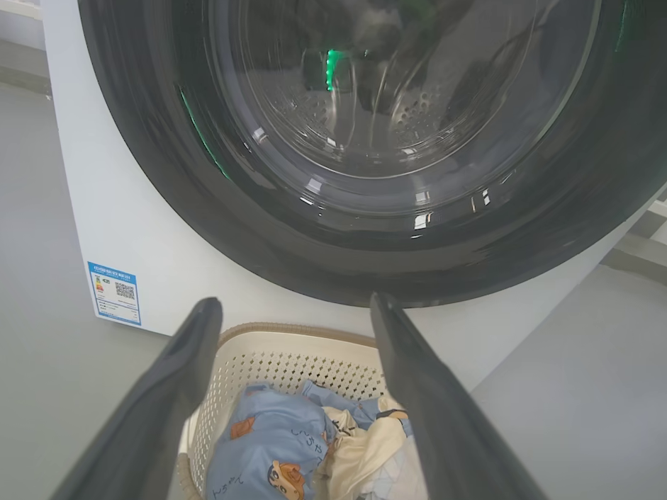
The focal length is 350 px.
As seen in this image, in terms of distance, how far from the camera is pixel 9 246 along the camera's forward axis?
0.585 metres

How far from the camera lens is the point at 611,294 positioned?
3.743 ft

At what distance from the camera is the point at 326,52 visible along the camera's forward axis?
328 millimetres

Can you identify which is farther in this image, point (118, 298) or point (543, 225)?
point (118, 298)

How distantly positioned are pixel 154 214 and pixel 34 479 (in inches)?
13.02

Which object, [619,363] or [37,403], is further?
[619,363]

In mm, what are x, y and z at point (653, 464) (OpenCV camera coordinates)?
(599, 401, 638)

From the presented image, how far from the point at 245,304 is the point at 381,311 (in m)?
0.393

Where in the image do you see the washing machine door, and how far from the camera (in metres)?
(406, 137), 0.366 metres

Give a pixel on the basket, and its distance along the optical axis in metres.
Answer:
(277,364), 0.482 metres

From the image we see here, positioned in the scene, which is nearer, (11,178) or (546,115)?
(546,115)

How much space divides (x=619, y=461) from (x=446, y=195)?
649 mm

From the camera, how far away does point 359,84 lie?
0.344 meters

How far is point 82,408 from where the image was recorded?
1.360 feet

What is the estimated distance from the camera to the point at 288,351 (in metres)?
0.472

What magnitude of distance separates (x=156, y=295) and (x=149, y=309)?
1.47 inches

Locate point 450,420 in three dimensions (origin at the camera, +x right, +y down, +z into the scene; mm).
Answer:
(22, 33, 66)

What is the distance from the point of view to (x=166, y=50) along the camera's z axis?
0.930ft

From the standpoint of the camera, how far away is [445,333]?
47.5 centimetres
